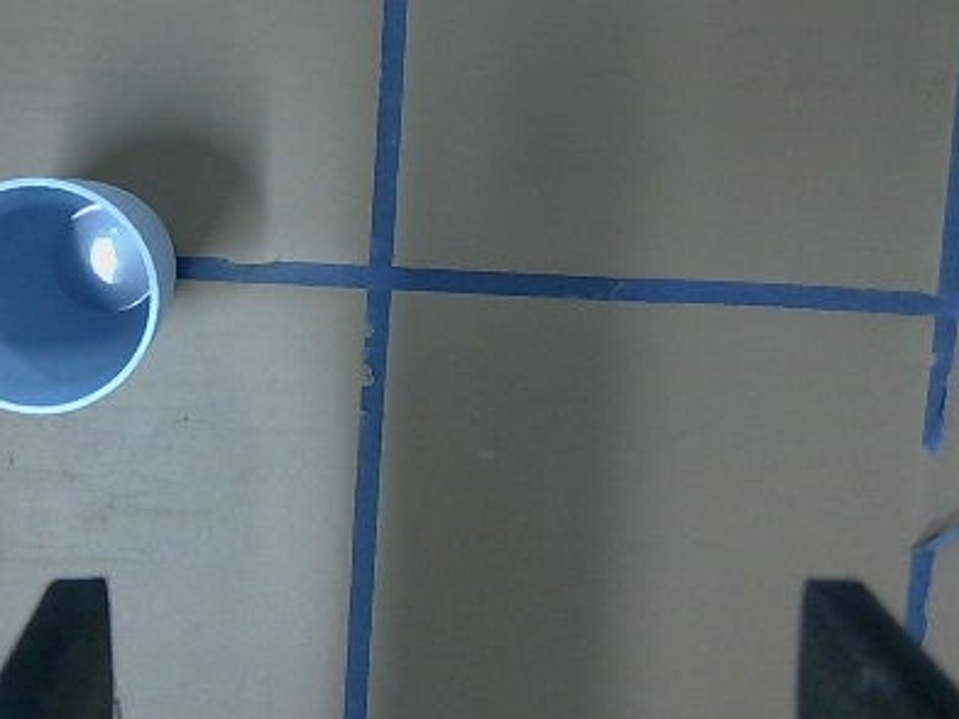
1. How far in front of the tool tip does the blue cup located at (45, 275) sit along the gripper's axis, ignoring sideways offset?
31.6cm.
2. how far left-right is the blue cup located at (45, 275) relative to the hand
Left 14.4cm.
